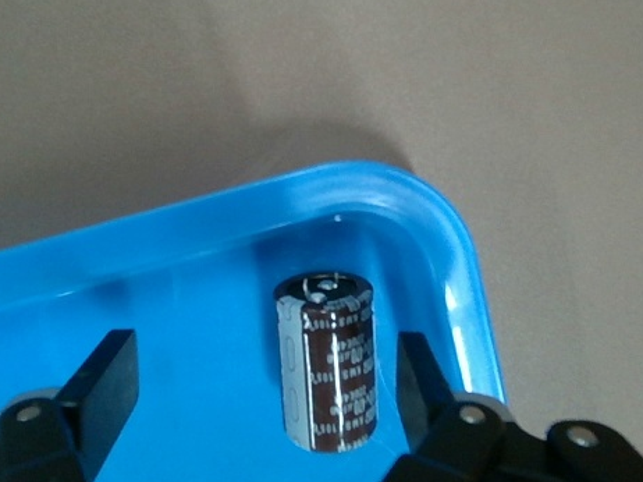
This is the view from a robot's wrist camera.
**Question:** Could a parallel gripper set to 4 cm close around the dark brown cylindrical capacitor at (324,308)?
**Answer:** yes

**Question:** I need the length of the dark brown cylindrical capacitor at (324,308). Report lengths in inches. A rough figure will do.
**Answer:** 2 in

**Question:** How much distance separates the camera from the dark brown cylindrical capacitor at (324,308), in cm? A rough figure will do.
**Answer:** 15 cm

